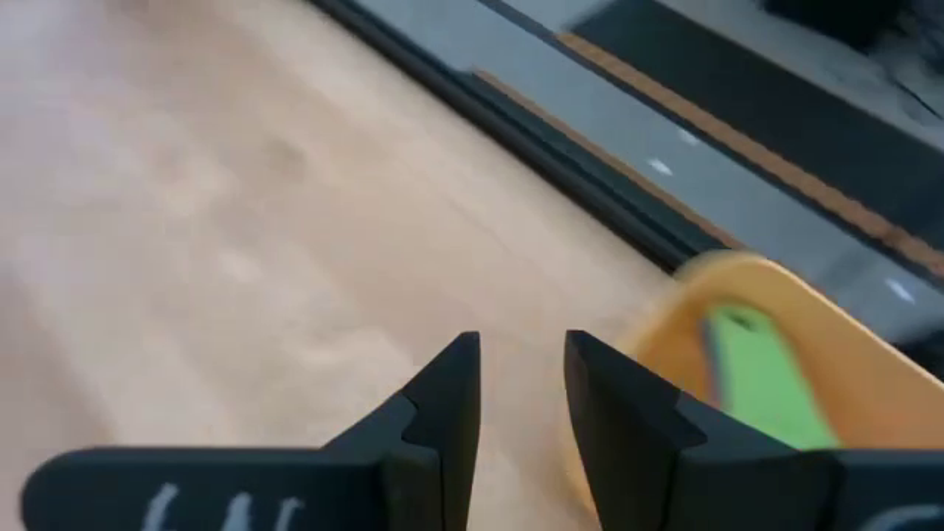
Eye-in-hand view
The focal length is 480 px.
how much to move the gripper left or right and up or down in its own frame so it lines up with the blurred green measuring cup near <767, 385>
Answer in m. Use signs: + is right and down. 0.12, 0.06
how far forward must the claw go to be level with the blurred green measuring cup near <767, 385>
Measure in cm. 8
